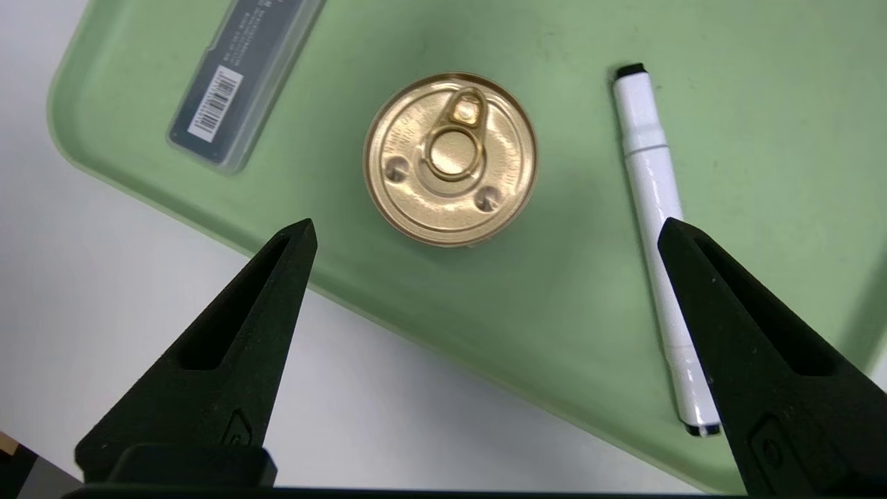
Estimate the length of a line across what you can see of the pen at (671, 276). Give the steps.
True span ≈ 15.2 cm
Edge pixels: (628, 66), (704, 437)
Apparent span = sqrt((704 - 628)^2 + (437 - 66)^2) = 379 px
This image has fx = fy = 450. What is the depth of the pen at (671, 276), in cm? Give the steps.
Depth = focal length * true span / apparent span = 450 * 15.2 / 379 = 18.0 cm
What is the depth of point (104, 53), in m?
0.228
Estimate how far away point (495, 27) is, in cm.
20.5
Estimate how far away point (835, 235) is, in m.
0.184
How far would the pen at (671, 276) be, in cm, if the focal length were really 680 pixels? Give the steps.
Depth = focal length * true span / apparent span = 680 * 15.2 / 379 = 27.3 cm
